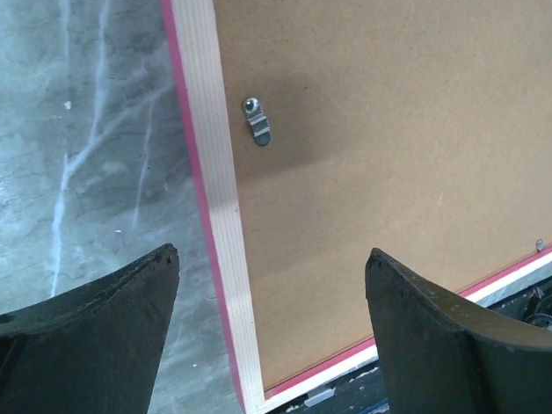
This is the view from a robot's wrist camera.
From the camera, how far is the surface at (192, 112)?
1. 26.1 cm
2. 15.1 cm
2
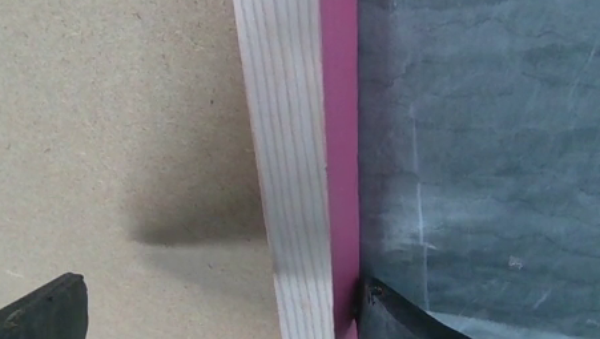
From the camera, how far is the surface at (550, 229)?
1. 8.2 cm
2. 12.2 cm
2
